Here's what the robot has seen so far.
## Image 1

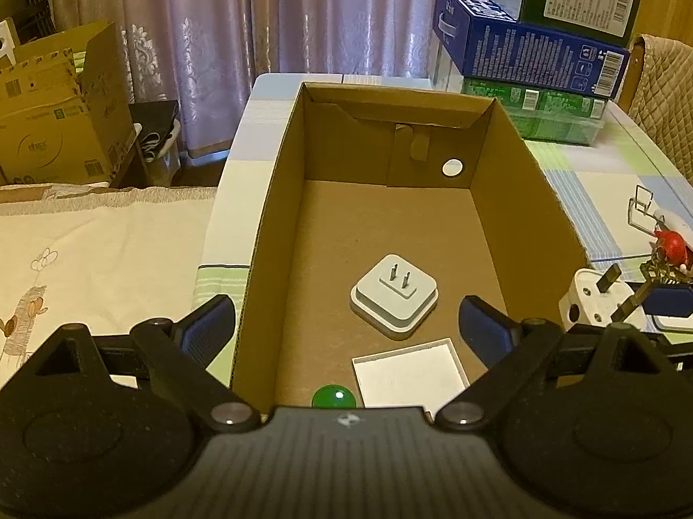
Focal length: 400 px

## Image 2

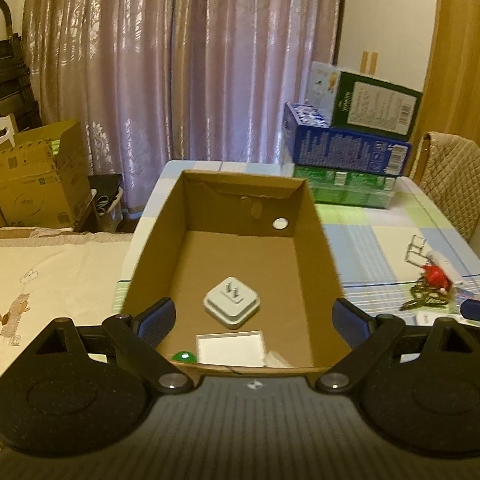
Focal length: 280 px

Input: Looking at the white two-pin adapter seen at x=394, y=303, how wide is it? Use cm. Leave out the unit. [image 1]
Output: 6.5
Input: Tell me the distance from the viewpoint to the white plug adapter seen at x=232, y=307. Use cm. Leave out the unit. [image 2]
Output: 36.4
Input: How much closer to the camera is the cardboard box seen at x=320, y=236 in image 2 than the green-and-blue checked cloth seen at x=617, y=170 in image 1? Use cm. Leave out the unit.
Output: 19.0
